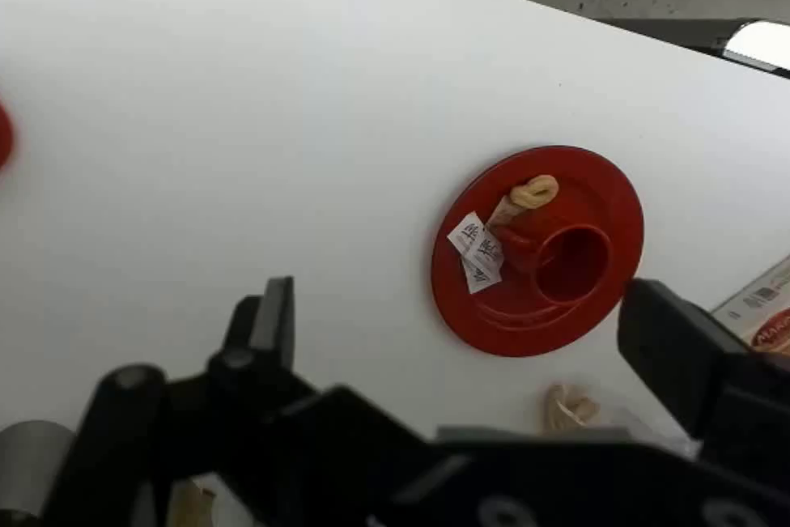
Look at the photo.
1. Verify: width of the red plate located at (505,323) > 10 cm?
Yep
